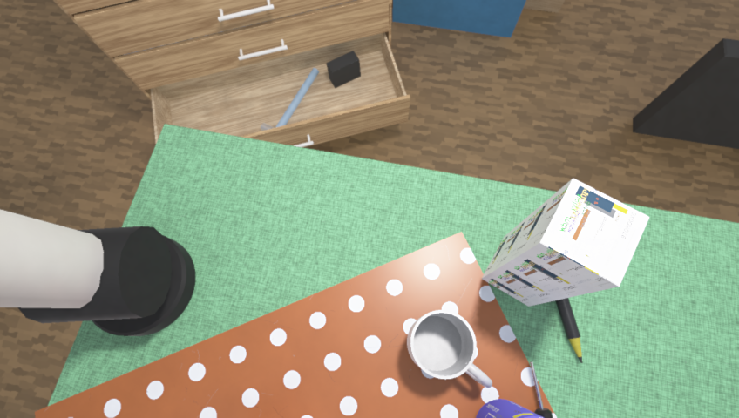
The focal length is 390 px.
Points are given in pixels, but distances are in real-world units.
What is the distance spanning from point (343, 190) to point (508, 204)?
0.787ft

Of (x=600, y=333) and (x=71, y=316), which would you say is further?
(x=600, y=333)

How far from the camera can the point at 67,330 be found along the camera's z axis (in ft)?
4.322

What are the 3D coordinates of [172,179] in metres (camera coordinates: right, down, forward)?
(-0.299, -0.044, 0.596)

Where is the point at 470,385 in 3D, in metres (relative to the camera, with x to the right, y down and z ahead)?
(0.126, 0.221, 0.491)

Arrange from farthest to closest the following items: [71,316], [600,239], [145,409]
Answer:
[145,409], [71,316], [600,239]

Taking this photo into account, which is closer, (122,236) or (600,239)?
(600,239)

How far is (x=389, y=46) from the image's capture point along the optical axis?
4.445ft

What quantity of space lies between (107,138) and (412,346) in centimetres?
160.4

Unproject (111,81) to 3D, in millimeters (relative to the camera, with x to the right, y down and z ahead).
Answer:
(-1070, -530, 1629)

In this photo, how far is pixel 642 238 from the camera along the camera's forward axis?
0.543m

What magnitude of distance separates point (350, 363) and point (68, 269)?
1.063 ft

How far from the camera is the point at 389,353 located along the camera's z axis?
506mm

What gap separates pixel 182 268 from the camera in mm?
517

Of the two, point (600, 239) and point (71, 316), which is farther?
point (71, 316)

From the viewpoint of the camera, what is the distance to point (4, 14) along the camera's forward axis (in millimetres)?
1764

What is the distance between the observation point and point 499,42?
1.622 metres

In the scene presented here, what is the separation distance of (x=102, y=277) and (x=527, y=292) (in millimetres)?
468

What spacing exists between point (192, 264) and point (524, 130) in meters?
1.318

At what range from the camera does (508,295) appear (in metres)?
0.525

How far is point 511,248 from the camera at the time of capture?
0.440 metres

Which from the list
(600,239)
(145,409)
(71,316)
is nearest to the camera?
(600,239)

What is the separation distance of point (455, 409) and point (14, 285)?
0.465 m
